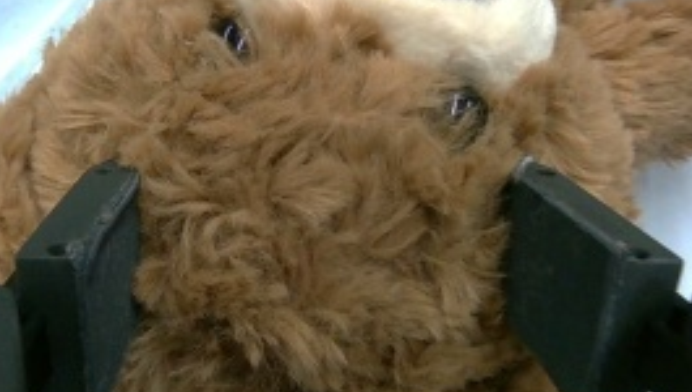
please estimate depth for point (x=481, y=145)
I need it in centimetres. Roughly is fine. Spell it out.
Nine centimetres
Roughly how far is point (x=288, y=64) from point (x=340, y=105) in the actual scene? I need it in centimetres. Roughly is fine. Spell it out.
One centimetre
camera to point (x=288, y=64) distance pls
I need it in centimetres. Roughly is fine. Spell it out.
Eight centimetres
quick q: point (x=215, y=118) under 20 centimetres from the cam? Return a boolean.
True
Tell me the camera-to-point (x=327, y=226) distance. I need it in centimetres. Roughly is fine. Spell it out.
Eight centimetres
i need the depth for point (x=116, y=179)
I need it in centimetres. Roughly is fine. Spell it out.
Eight centimetres
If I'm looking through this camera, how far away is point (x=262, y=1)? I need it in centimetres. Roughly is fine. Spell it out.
Eight centimetres
